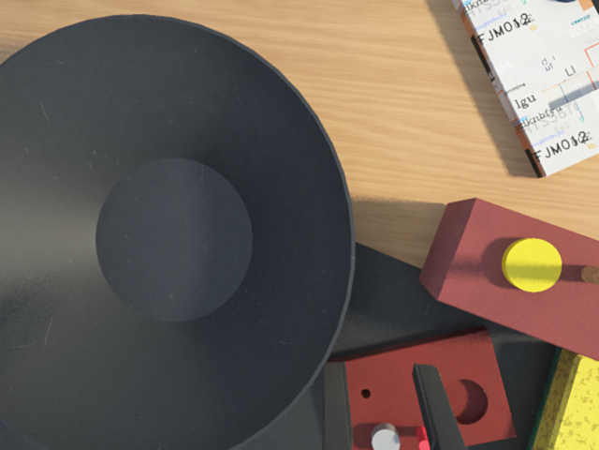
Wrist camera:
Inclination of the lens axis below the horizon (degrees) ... 83
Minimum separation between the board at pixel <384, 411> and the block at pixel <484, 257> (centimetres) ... 1
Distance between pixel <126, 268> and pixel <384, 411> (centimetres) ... 17
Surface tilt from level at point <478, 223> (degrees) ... 0
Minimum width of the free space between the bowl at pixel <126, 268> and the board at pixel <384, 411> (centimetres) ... 4
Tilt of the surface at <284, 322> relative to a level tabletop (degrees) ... 44
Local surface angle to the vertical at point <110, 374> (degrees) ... 47
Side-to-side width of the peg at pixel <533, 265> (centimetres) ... 2
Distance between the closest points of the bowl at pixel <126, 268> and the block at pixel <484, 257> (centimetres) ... 4
